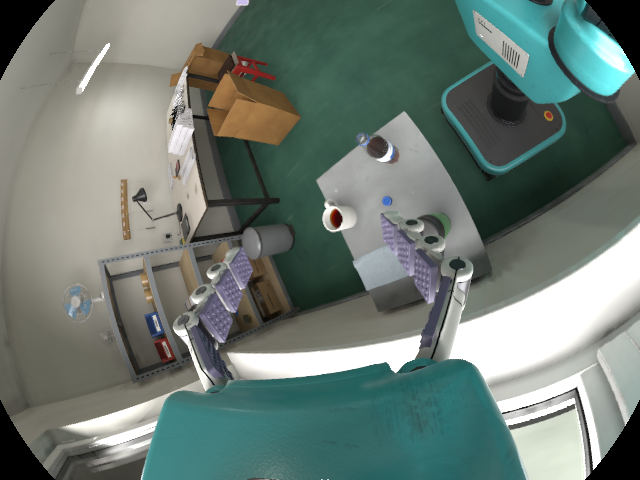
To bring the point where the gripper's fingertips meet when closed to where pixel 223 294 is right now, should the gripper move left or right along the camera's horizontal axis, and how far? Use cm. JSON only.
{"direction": "left", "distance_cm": 5.1}

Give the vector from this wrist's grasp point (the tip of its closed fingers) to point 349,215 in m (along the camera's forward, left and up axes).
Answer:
(0.536, -0.099, 0.084)

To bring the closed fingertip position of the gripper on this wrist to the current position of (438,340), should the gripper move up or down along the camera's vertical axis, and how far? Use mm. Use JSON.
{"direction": "down", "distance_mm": 27}

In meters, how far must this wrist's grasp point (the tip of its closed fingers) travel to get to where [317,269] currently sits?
1.55

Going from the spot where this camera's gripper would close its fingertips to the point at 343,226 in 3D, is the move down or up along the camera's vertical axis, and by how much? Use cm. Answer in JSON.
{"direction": "up", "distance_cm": 4.8}

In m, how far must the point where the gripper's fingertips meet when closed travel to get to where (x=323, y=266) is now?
1.50

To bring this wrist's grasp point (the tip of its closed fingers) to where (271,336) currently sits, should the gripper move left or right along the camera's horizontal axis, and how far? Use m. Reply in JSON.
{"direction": "left", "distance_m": 0.305}

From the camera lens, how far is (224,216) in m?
2.21

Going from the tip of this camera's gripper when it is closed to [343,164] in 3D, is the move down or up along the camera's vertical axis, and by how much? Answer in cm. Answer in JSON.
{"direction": "up", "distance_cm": 27.3}

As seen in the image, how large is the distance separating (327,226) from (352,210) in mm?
102

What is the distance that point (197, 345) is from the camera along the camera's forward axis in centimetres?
7.2

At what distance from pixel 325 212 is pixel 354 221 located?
0.342ft

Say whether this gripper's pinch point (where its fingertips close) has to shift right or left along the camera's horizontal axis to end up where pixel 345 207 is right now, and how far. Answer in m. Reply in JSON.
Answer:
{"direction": "right", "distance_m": 0.089}

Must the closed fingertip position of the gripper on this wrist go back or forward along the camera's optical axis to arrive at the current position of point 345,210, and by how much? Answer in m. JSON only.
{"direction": "forward", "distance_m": 0.530}

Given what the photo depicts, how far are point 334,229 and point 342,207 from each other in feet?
0.25

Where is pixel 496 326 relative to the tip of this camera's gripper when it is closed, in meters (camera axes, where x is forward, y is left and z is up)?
(0.080, -0.271, -0.125)

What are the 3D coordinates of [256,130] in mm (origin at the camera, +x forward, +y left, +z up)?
(1464, 489, 843)

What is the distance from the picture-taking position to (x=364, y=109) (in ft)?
4.02

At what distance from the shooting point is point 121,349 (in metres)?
0.77

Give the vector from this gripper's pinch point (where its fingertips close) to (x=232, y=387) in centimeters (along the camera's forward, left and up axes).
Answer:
(-10.5, 1.8, -3.4)
